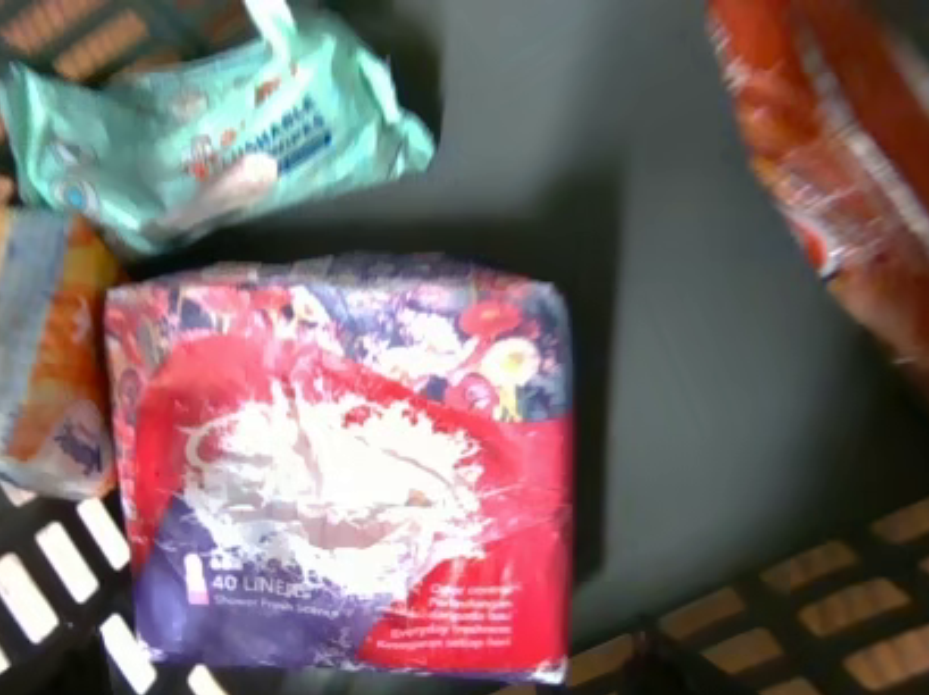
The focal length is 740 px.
In the image, the sideways direction toward the pale green bag at 246,132 for the gripper is left.
Considering only the image's vertical axis, the way the packet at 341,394 lies from the pale green bag at 246,132 is down.
